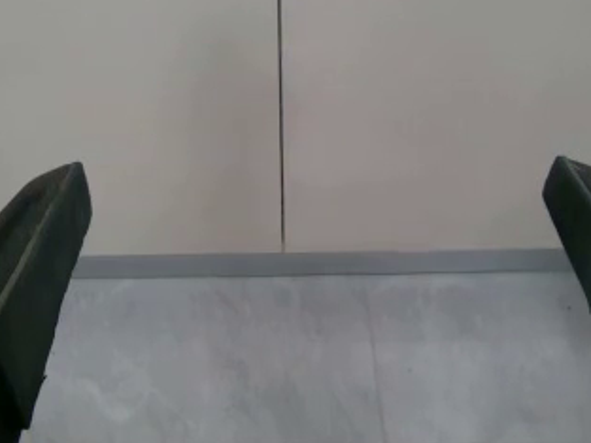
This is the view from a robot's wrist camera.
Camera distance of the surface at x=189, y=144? Maybe 745 mm.
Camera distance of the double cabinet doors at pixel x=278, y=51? Maybe 656 mm.
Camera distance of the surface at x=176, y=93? Maybe 689 mm.
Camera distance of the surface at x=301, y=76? Maybe 682 mm.
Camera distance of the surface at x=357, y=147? Maybe 760 mm.
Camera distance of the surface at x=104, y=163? Maybe 760 mm.
